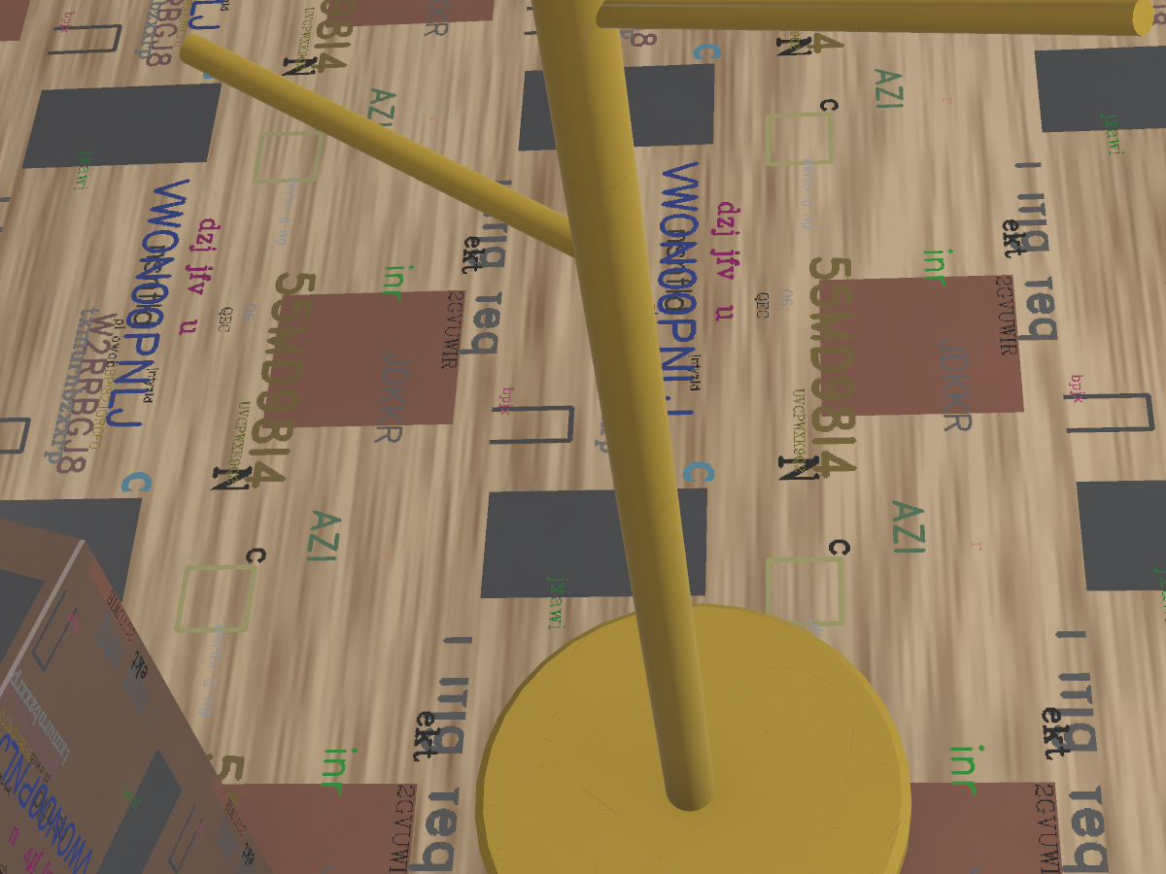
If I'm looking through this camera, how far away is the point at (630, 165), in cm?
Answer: 42.1
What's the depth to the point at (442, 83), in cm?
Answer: 86.3
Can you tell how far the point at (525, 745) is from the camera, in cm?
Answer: 67.7
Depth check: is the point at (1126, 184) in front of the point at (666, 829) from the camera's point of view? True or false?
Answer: False.
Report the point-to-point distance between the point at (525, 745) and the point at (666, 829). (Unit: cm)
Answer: 5.3
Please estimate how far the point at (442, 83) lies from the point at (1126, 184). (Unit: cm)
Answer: 27.0
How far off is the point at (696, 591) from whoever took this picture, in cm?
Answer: 71.8
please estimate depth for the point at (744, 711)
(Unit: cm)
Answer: 67.6
